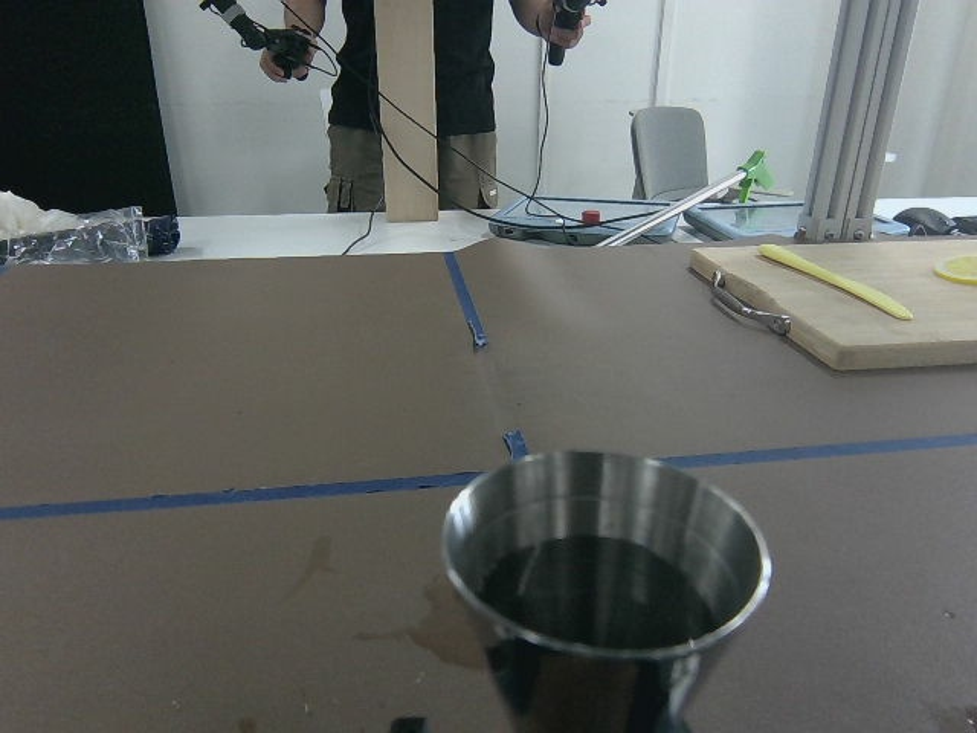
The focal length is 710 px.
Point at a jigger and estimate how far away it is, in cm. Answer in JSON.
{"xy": [605, 571], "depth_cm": 13.4}
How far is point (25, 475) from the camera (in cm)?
33.3
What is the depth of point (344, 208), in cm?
163.3
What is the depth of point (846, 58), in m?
0.650
